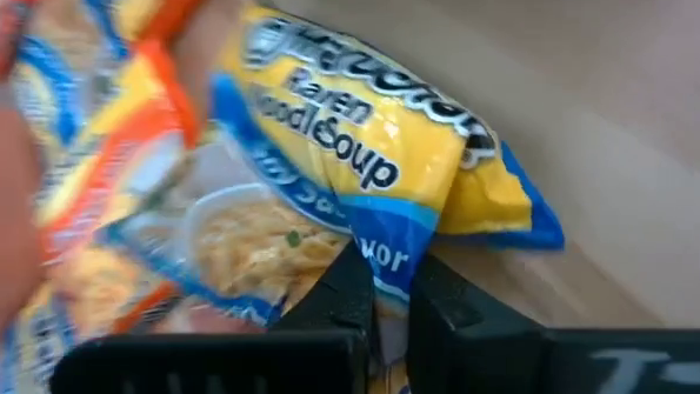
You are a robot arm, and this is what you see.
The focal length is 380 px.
**Question:** How far off is the blue noodle packet seen at (355, 180) from point (161, 97)? (in millimeters)
**Answer:** 133 mm

**Question:** Tell me the distance between the camera and point (319, 298). (in millimeters)
**Answer:** 69 mm

**Question:** Which sits in front relative to the camera, point (494, 184) or point (173, 57)?
**Answer:** point (494, 184)

**Question:** Which of these two is further from the camera: point (613, 101), point (161, 97)?
**Answer:** point (161, 97)

**Question:** how far is point (173, 57) from point (613, 101) in real life
(in millimeters)
**Answer:** 216 mm

